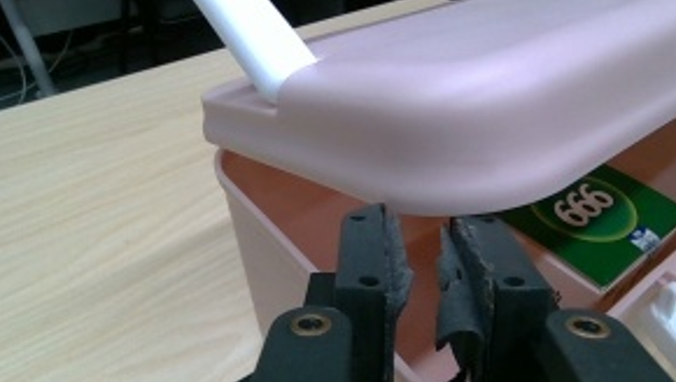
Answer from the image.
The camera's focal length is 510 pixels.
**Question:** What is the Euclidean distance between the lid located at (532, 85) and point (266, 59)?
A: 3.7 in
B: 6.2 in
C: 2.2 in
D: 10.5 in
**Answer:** A

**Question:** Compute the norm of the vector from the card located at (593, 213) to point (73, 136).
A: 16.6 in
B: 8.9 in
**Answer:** A

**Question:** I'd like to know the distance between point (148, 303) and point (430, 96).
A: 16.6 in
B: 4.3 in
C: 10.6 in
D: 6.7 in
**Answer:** C

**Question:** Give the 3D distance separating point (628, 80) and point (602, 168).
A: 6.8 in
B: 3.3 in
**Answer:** A

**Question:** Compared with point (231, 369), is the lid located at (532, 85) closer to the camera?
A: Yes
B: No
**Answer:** A

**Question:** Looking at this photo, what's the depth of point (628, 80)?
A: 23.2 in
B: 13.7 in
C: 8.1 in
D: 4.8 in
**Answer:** D

